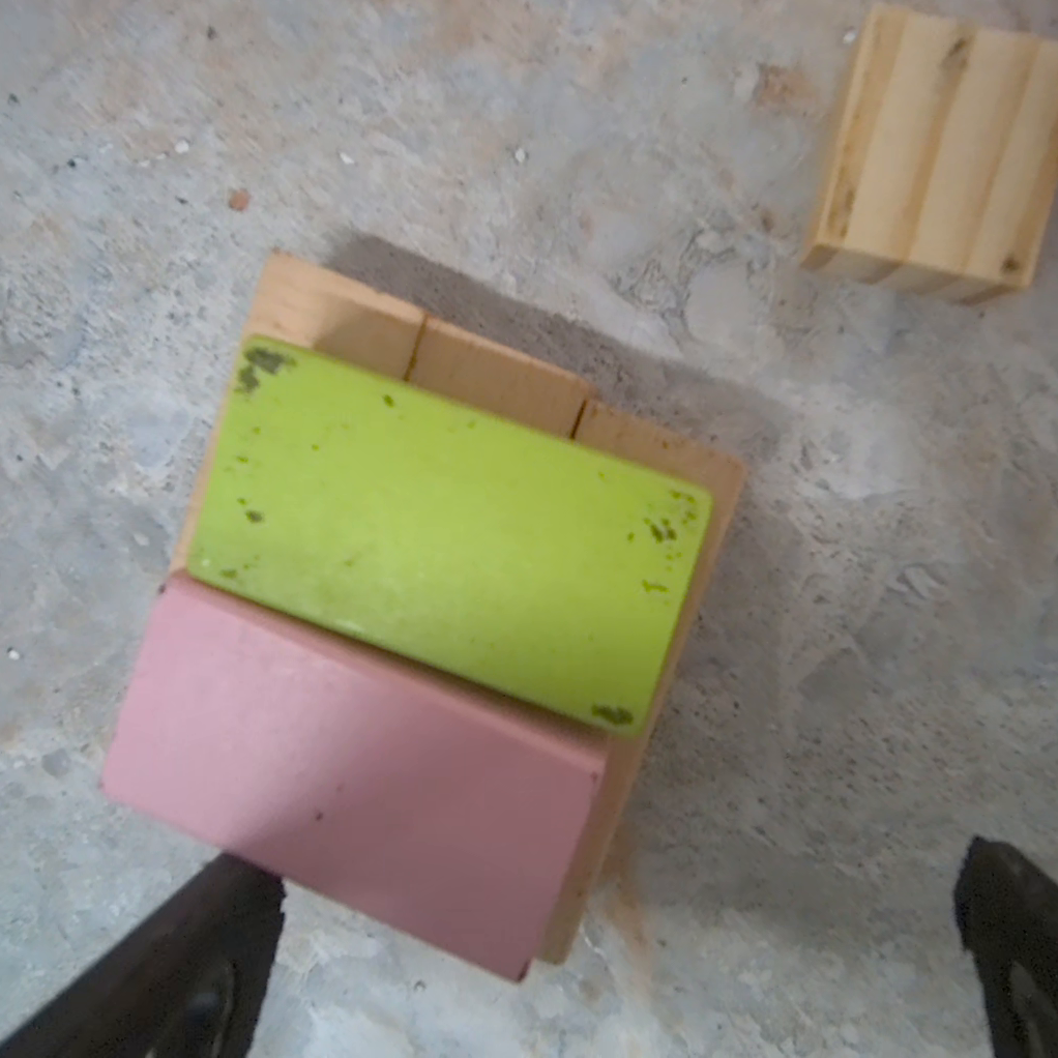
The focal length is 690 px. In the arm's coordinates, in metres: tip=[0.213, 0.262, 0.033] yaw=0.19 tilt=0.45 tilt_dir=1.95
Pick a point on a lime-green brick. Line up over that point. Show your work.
Lime-green brick: pixel (433, 529)
Going straight down, the gripper lands at: (613, 847)
Offset right in the picture ≈ -0.021 m
Offset up in the picture ≈ 0.046 m
Picture right, in the arm's axes = (cos(yaw), sin(yaw)) = (cos(0.19), sin(0.19)) = (0.982, 0.189)
Picture up, in the arm's axes = (-sin(yaw), cos(yaw)) = (-0.189, 0.982)
Move = offset right × picture right + offset up × picture up = -0.021 × (0.982, 0.189) + 0.046 × (-0.189, 0.982) = (-0.029, 0.041) m
New position = tip + move = (0.213, 0.262) + (-0.029, 0.041) = (0.184, 0.303) m
Length of the move = √((-0.029)² + 0.041²) = 0.050 m
Lined up before the move (within 0.02 m)? 0.050 ≥ 0.02, so no
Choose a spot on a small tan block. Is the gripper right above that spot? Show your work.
Small tan block: pixel (957, 107)
Going straight down, the gripper lands at: (613, 847)
Offset right in the picture ≈ 0.046 m
Offset up in the picture ≈ 0.097 m
Picture right, in the arm's axes = (cos(yaw), sin(yaw)) = (cos(0.19), sin(0.19)) = (0.982, 0.189)
Picture up, in the arm's axes = (-sin(yaw), cos(yaw)) = (-0.189, 0.982)
Move = offset right × picture right + offset up × picture up = 0.046 × (0.982, 0.189) + 0.097 × (-0.189, 0.982) = (0.027, 0.104) m
New position = tip + move = (0.213, 0.262) + (0.027, 0.104) = (0.240, 0.366) m
Length of the move = √(0.027² + 0.104²) = 0.107 m
Lined up (within 0.02 m)? 0.107 ≥ 0.02, so no
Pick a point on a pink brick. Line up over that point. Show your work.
Pink brick: pixel (377, 780)
Going straight down, the gripper lands at: (613, 847)
Offset right in the picture ≈ -0.029 m
Offset up in the picture ≈ 0.016 m
Picture right, in the arm's axes = (cos(yaw), sin(yaw)) = (cos(0.19), sin(0.19)) = (0.982, 0.189)
Picture up, in the arm's axes = (-sin(yaw), cos(yaw)) = (-0.189, 0.982)
Move = offset right × picture right + offset up × picture up = -0.029 × (0.982, 0.189) + 0.016 × (-0.189, 0.982) = (-0.032, 0.010) m
New position = tip + move = (0.213, 0.262) + (-0.032, 0.010) = (0.181, 0.272) m
Length of the move = √((-0.032)² + 0.010²) = 0.034 m
Lined up before the move (within 0.02 m)? 0.034 ≥ 0.02, so no
